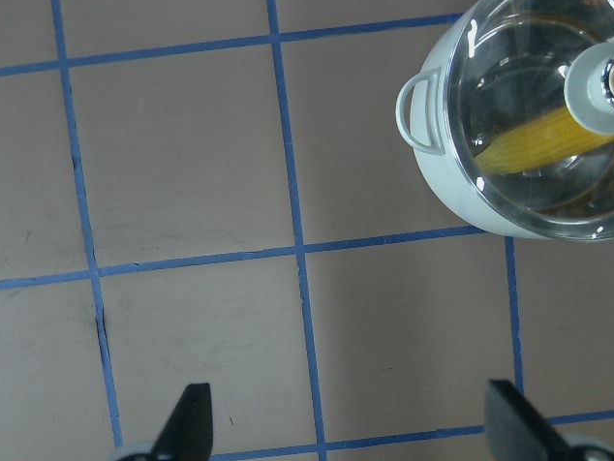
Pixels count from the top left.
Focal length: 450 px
I need to know which is nearer the camera, the point at (478, 300) or the point at (431, 129). Answer: the point at (431, 129)
Could you estimate how far the point at (432, 403) is from the camera? Answer: 20.7 inches
Looking at this photo, what's the depth of the point at (55, 370)? Answer: 20.8 inches
Where along the depth axis is the point at (32, 30), counting from the camera? Answer: 19.7 inches
Please verify whether the lens is less than 10 inches from the point at (587, 352). Answer: no
Compute the depth of the point at (380, 424) in camera coordinates. Answer: 20.9 inches
